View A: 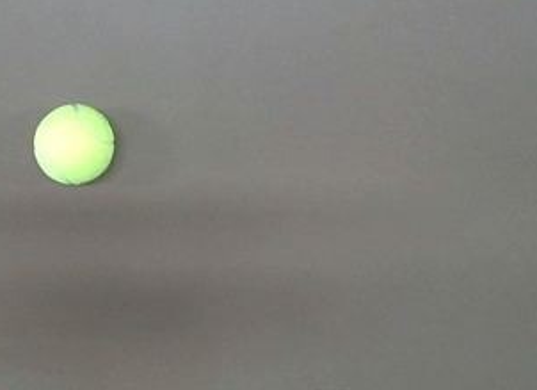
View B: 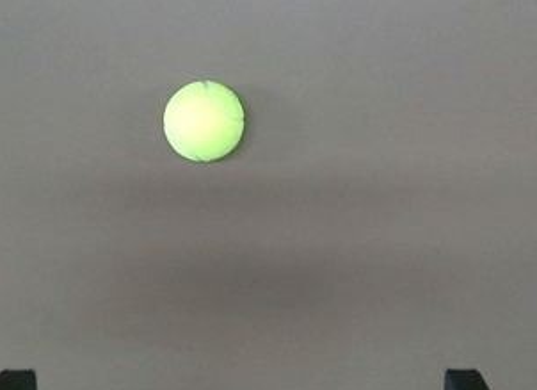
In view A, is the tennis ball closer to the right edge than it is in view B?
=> no
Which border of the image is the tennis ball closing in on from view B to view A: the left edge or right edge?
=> left edge
